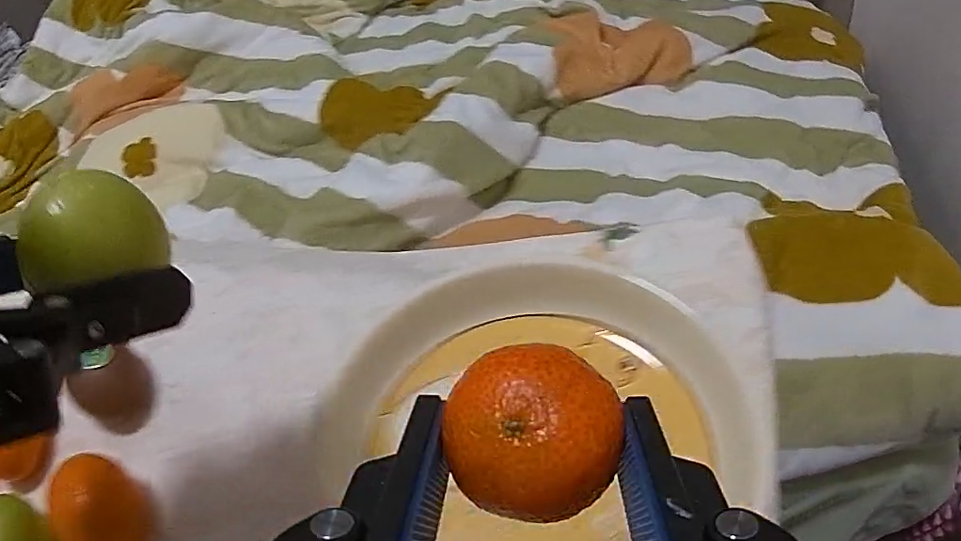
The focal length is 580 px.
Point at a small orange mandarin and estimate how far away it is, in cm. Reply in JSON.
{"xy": [534, 445], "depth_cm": 9.6}
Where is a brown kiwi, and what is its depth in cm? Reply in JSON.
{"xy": [110, 387], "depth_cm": 25.7}
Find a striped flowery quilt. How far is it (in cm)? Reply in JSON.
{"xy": [491, 118], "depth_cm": 65.7}
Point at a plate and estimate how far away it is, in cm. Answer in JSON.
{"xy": [376, 372], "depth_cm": 27.1}
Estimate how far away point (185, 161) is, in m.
0.699
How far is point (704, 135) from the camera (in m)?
0.693
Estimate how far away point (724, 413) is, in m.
0.249
